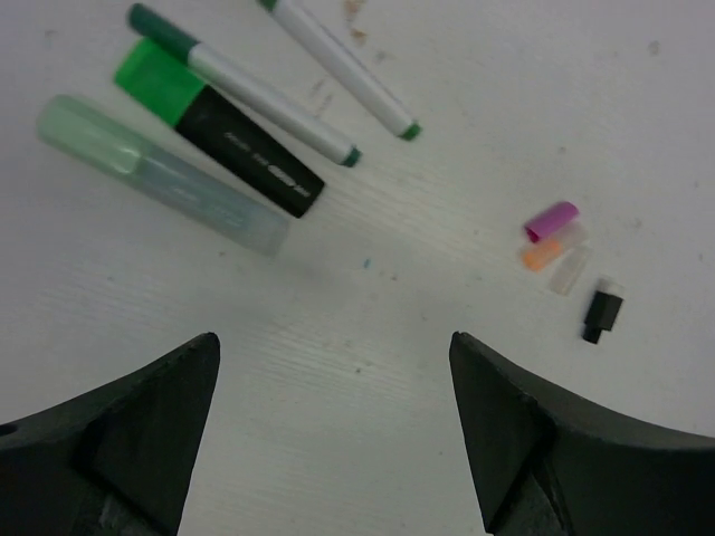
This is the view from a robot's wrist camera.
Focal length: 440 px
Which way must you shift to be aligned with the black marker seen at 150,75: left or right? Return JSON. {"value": "left"}
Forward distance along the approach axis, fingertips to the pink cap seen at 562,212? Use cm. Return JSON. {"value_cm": 11.6}
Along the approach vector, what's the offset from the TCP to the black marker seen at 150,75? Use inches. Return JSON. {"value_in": 4.4}
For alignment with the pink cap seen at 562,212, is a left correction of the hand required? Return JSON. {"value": false}
